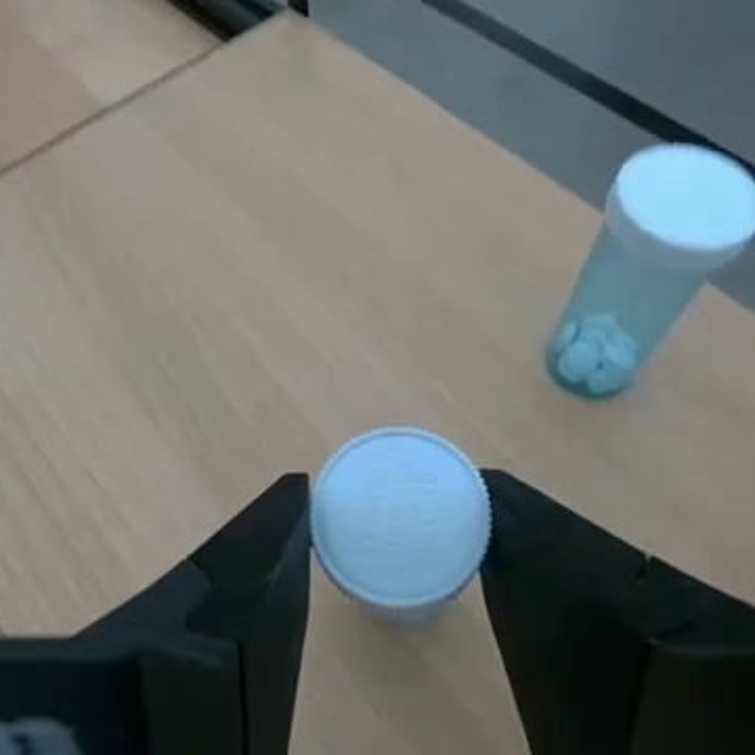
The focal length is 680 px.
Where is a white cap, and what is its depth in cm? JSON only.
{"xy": [686, 198], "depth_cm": 12.3}
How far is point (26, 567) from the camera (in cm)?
15.8
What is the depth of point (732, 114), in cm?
146.0
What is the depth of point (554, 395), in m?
0.17
